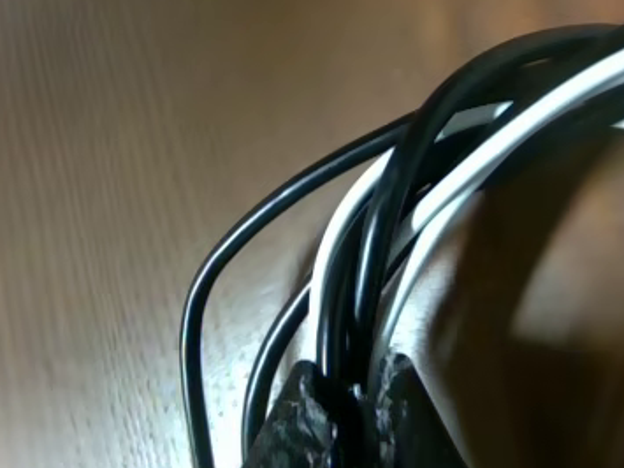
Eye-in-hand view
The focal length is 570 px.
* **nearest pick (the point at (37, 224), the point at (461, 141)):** The point at (461, 141)
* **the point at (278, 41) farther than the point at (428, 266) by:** 2.8cm
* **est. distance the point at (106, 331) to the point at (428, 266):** 10.4cm
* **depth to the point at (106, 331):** 17.4cm
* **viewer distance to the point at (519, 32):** 11.2cm
